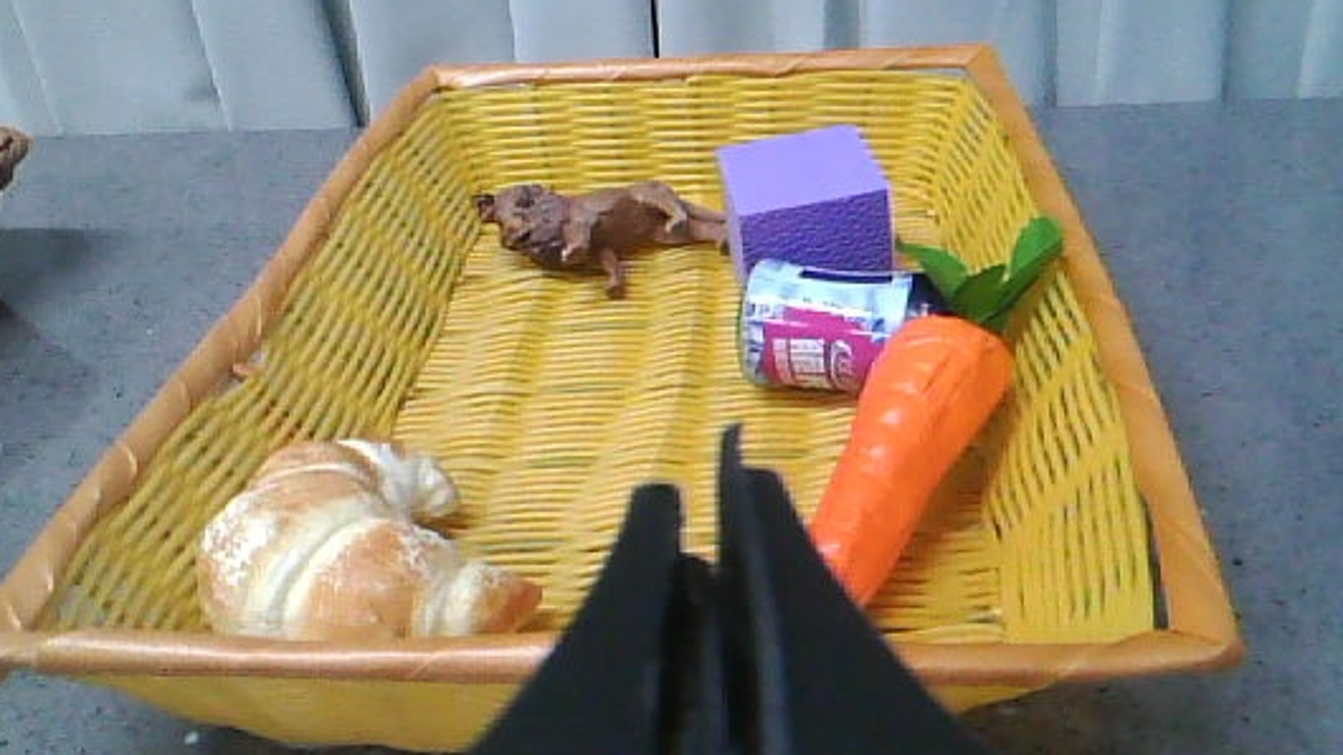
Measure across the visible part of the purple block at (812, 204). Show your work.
Physical span ≈ 6.2 cm
Endpoints: (728, 216), (889, 194)
Span in the image = √((889 - 728)² + (216 - 194)²) = 162 px
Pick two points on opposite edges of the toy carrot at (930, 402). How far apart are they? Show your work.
Physical span ≈ 3.7 cm
Endpoints: (867, 379), (983, 422)
Span in the image = √((983 - 867)² + (422 - 379)²) = 124 px
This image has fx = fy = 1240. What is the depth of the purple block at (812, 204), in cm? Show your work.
Depth = focal length × physical span / span in the image = 1240 × 6.2 / 162 = 47.5 cm
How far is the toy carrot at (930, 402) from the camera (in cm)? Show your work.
Depth = focal length × physical span / span in the image = 1240 × 3.7 / 124 = 37.0 cm
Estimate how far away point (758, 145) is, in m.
0.518
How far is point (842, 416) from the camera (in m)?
0.452
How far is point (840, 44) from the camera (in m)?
0.753
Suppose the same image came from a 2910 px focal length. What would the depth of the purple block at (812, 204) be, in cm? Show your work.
Depth = focal length × physical span / span in the image = 2910 × 6.2 / 162 = 111.4 cm
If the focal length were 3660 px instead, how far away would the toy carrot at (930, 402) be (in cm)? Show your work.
Depth = focal length × physical span / span in the image = 3660 × 3.7 / 124 = 109.2 cm
